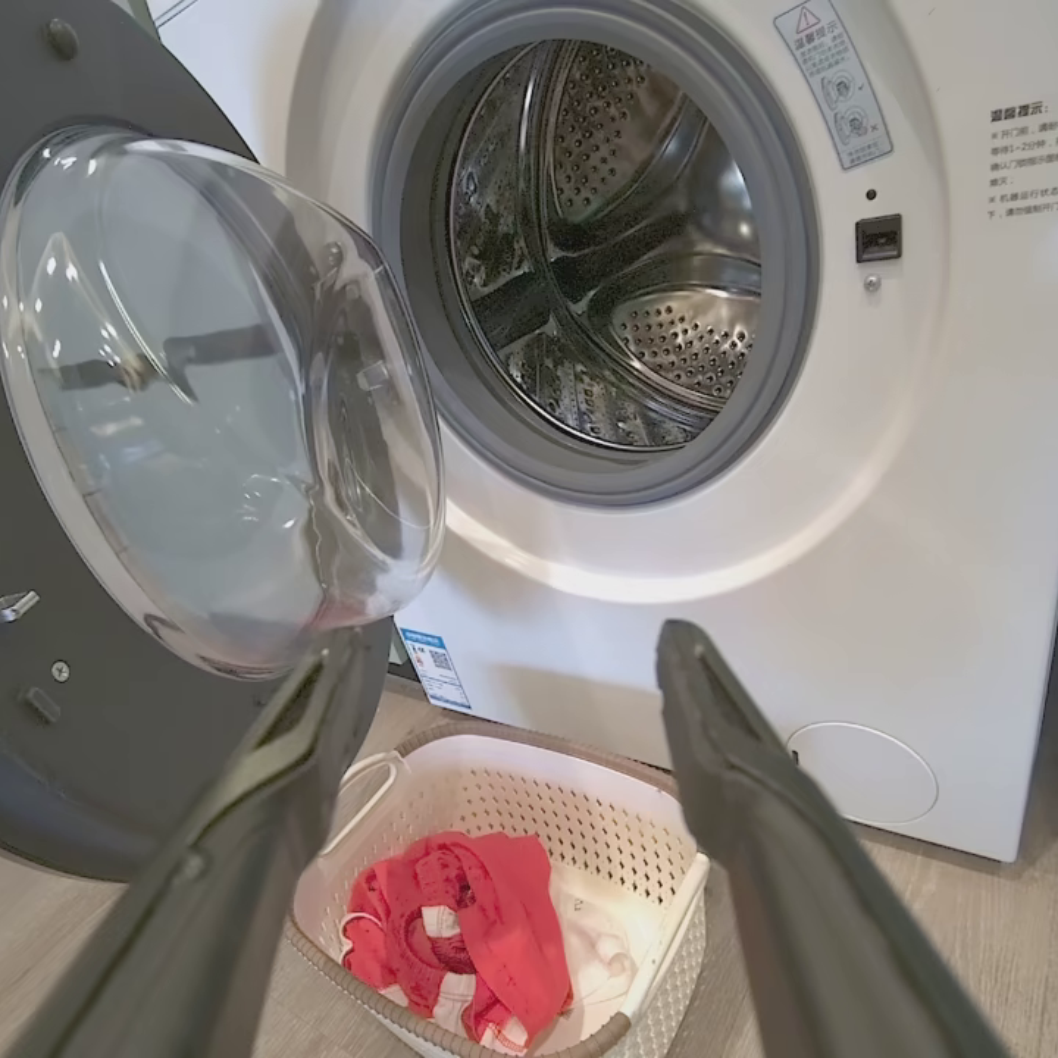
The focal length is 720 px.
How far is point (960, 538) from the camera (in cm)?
41.0
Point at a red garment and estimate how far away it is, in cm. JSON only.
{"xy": [482, 876], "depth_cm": 53.4}
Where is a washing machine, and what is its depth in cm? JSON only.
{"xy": [776, 416], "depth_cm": 45.5}
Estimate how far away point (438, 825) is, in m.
0.64
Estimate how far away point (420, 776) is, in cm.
62.4
